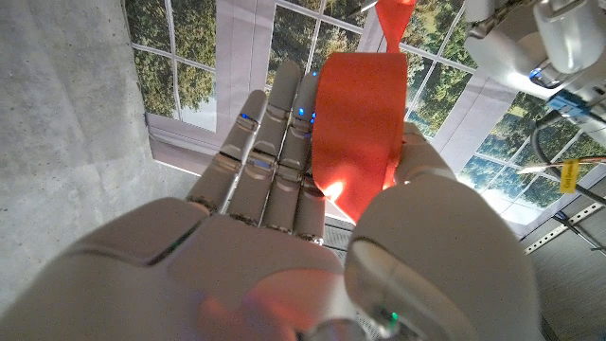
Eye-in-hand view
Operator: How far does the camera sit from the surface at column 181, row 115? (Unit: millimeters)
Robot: The camera is 732mm from the surface at column 181, row 115.
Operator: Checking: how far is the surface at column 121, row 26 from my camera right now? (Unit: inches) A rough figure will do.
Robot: 26in, roughly.
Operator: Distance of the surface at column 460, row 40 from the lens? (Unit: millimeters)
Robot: Estimated at 549mm.
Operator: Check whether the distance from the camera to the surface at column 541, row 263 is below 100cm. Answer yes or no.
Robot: No.
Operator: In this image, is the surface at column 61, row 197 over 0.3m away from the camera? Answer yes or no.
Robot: Yes.
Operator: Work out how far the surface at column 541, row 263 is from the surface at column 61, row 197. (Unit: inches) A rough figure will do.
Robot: Around 109in, point to point.
